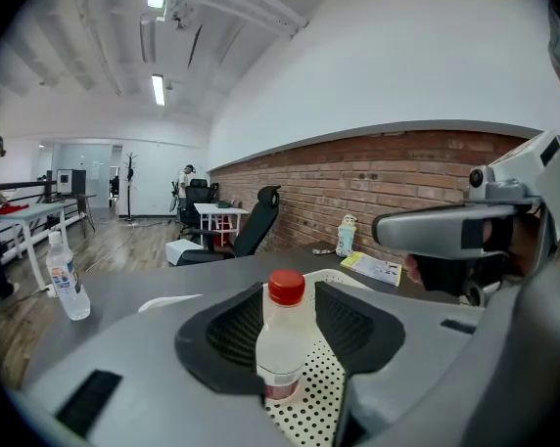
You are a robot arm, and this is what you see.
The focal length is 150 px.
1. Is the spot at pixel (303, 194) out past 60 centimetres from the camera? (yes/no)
Yes
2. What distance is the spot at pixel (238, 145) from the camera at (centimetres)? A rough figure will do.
187
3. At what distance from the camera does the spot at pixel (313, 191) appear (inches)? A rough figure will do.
41
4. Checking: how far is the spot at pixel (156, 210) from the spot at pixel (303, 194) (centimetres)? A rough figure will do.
443
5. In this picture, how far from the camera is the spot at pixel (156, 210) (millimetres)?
3551
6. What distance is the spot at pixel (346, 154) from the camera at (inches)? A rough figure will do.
32
